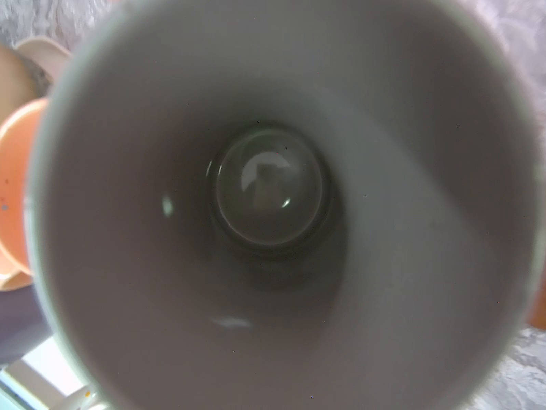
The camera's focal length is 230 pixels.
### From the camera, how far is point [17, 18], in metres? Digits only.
0.209

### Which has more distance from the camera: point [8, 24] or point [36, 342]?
point [8, 24]

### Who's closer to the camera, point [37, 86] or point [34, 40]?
point [37, 86]

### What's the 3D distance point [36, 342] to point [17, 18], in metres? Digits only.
0.280

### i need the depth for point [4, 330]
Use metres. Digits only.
0.140

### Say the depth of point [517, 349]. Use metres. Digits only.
0.207

